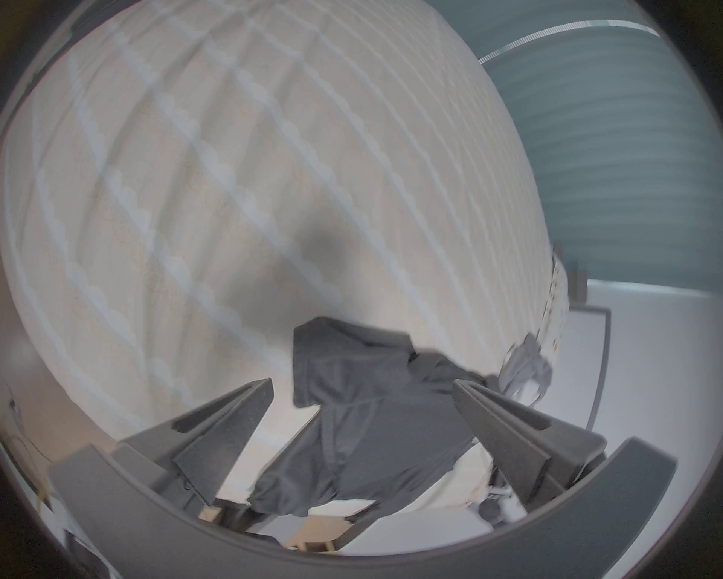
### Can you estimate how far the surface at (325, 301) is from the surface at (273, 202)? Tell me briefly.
The distance is about 10.0 cm.

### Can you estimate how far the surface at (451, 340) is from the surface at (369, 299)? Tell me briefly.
The distance is about 18.6 cm.

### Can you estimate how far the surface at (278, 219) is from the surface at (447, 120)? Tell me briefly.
The distance is about 36.1 cm.

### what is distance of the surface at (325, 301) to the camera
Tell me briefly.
It's roughly 18.3 cm from the lens.

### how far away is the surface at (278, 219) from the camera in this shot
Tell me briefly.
About 15.4 cm.

